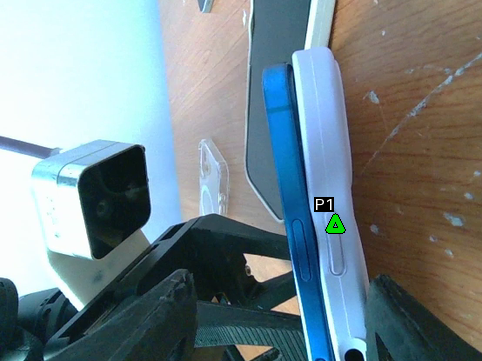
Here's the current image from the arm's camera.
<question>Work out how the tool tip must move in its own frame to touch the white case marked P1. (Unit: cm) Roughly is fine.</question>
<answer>Right by 1 cm, up by 2 cm, forward by 0 cm.</answer>
